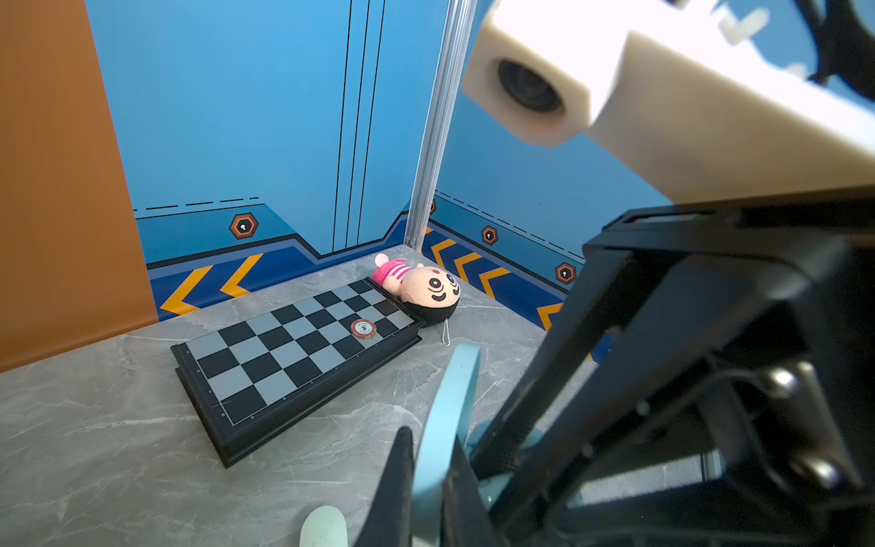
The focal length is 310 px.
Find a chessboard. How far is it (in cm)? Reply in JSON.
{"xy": [265, 369], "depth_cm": 38.5}
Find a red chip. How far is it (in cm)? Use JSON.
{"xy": [362, 329], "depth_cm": 47.9}
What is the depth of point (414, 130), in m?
0.74
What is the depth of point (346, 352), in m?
0.44
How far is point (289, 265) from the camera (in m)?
0.63
